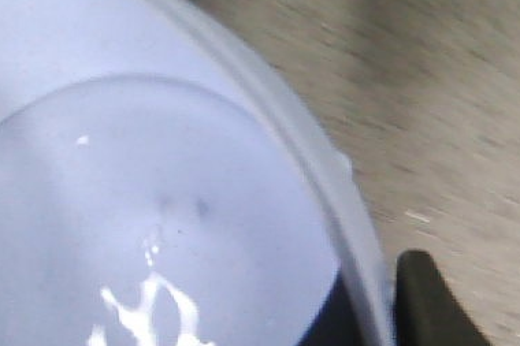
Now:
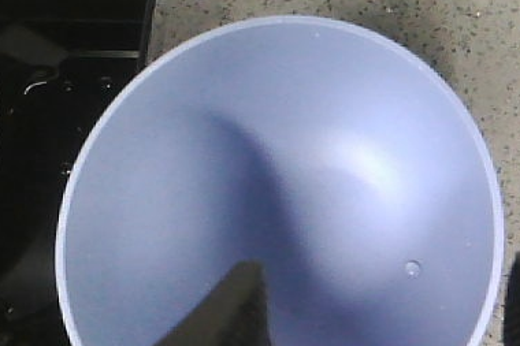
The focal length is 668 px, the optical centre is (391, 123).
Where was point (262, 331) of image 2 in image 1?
on the gripper
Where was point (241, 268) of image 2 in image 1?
on the gripper
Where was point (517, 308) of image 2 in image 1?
on the gripper
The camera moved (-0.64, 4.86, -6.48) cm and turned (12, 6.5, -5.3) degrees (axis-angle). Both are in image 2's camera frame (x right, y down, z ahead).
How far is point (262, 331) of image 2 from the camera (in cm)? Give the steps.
Match in image 1: it moves with the camera, so can't triangulate
Depth ~ 10.7 cm
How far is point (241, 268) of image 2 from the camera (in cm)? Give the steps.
Match in image 1: it moves with the camera, so can't triangulate
Depth ~ 10.5 cm
